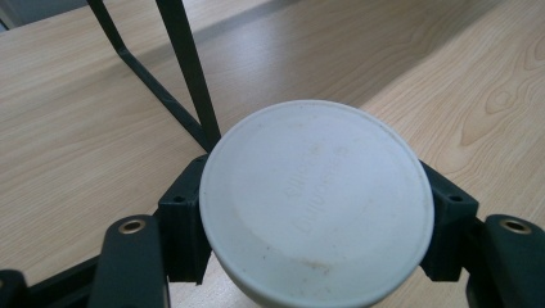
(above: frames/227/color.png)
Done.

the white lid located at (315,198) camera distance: 3.0 in
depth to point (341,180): 3.1 in
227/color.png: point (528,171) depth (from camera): 8.3 in
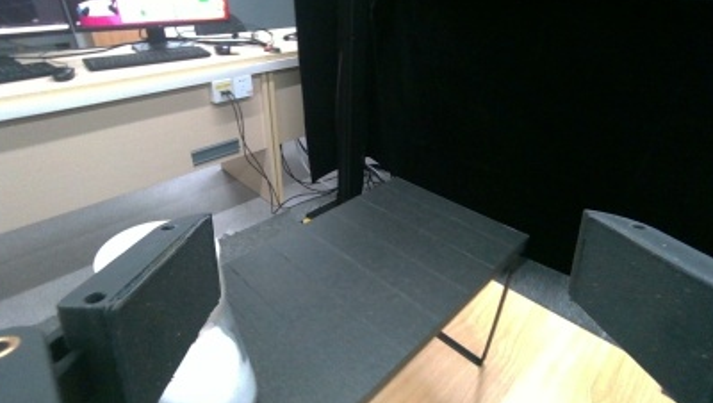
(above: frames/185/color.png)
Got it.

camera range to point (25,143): 44.9 in
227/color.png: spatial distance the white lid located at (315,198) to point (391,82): 9.4 in
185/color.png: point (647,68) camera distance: 35.2 in
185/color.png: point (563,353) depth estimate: 19.4 in
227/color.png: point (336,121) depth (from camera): 3.5 in
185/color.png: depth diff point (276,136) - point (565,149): 26.0 in
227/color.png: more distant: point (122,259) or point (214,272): Point (214,272)
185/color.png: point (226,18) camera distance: 67.6 in
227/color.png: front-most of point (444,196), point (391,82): Point (444,196)
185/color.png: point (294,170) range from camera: 82.9 in
